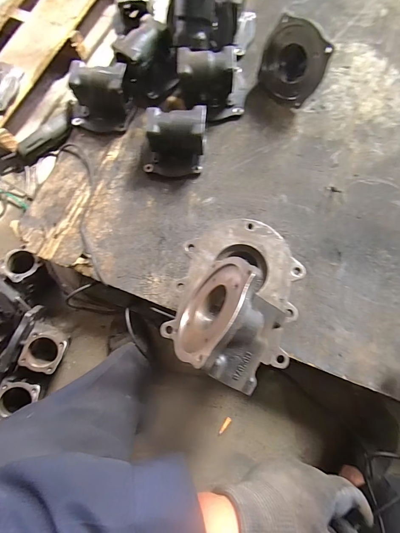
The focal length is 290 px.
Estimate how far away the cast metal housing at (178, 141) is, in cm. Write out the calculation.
Opposite edges: (174, 110), (174, 178)
True size ≈ 15.4 cm
Size in the image = 178 - 110 = 68 px
Depth = focal length * true size / size in the image = 290 * 15.4 / 68 = 65.7 cm
